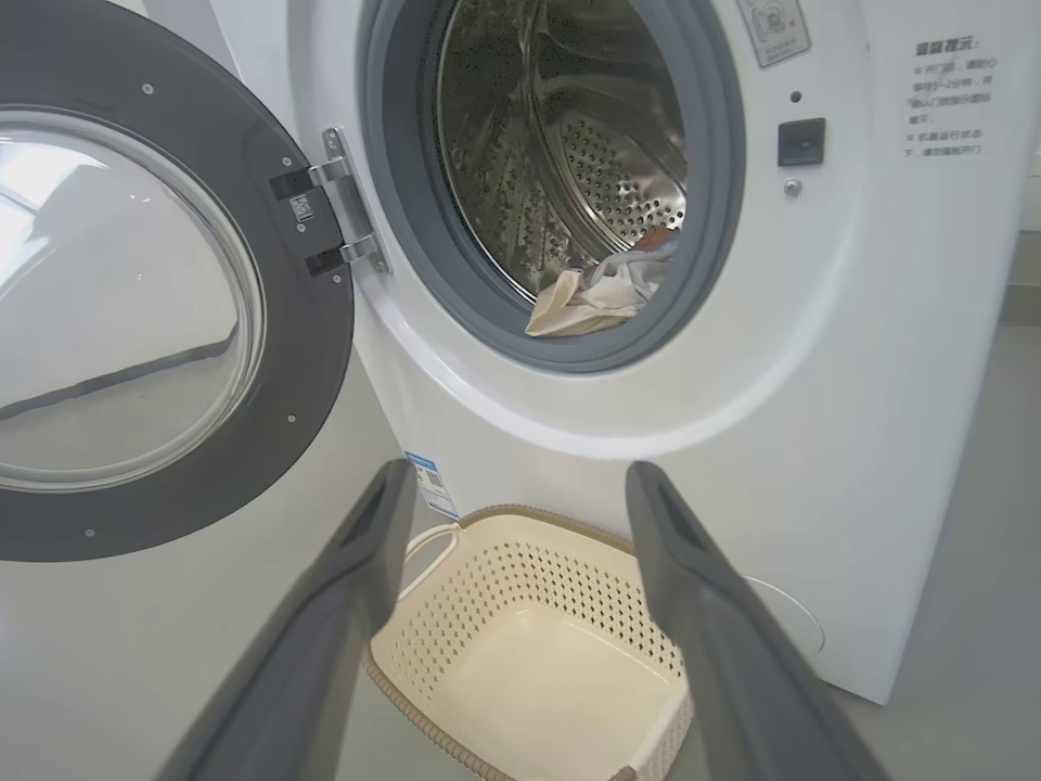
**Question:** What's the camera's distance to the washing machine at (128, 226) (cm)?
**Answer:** approx. 42 cm

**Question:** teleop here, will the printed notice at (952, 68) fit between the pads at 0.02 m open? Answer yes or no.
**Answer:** no

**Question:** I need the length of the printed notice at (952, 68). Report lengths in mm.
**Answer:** approx. 46 mm

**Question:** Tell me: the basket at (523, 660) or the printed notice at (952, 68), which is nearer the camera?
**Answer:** the printed notice

